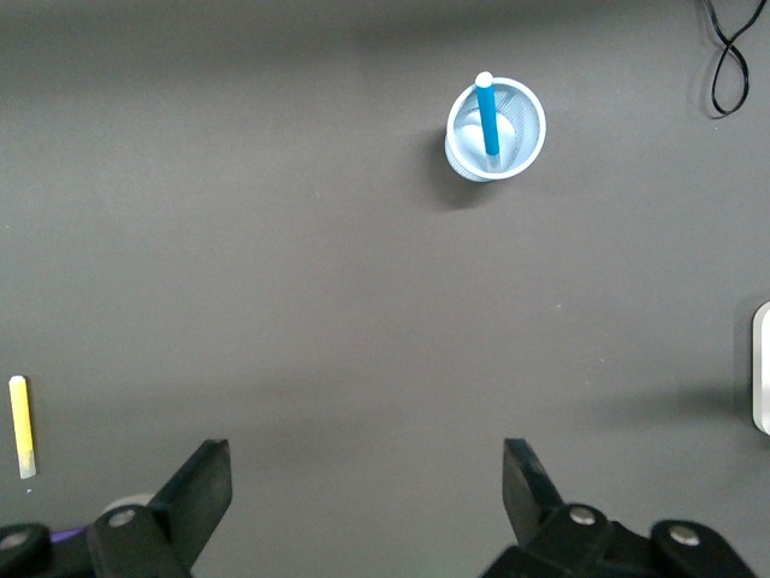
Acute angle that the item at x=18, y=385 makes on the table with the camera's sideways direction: 89 deg
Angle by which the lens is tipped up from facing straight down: 8 deg
